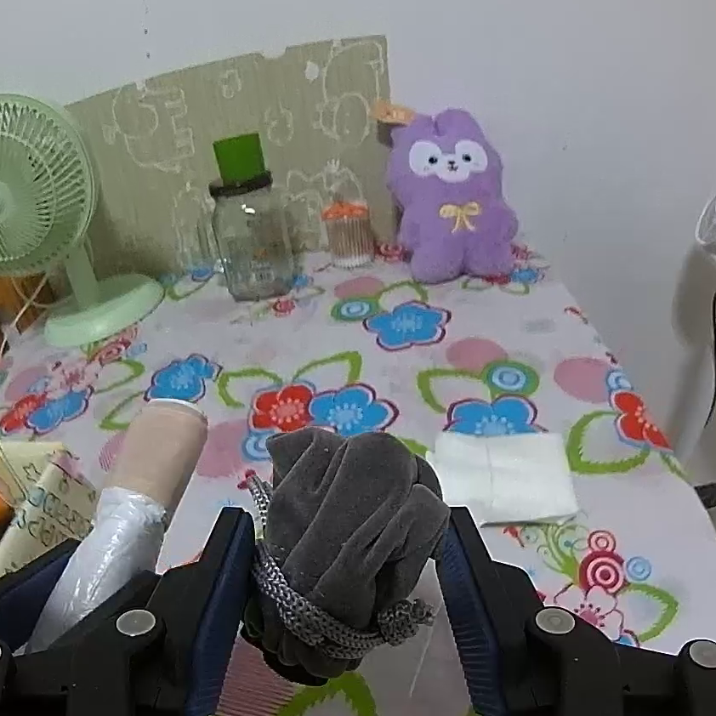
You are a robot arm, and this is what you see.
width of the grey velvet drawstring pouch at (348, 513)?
A grasp on the grey velvet drawstring pouch at (348, 513) requires a jaw opening of about 3.7 cm.
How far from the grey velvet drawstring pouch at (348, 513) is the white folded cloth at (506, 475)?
The real-world distance between the white folded cloth at (506, 475) and the grey velvet drawstring pouch at (348, 513) is approximately 20.7 cm.
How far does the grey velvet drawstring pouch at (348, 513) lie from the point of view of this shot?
The grey velvet drawstring pouch at (348, 513) lies at roughly 10.8 cm from the camera.
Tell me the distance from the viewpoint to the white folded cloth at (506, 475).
In camera coordinates, the white folded cloth at (506, 475) has a depth of 29.1 cm.
